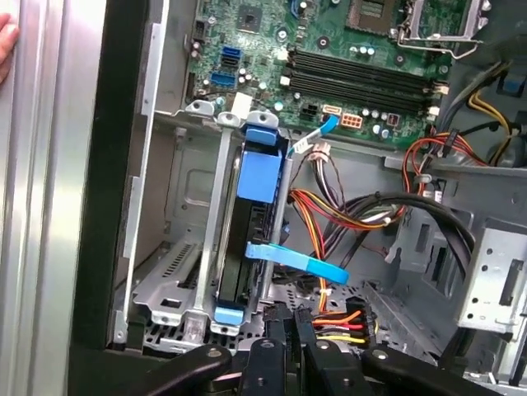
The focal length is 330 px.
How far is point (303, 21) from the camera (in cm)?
30.1
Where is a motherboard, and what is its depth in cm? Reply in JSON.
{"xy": [310, 59], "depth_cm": 30.2}
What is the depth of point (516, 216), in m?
0.205
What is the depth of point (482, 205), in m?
0.237
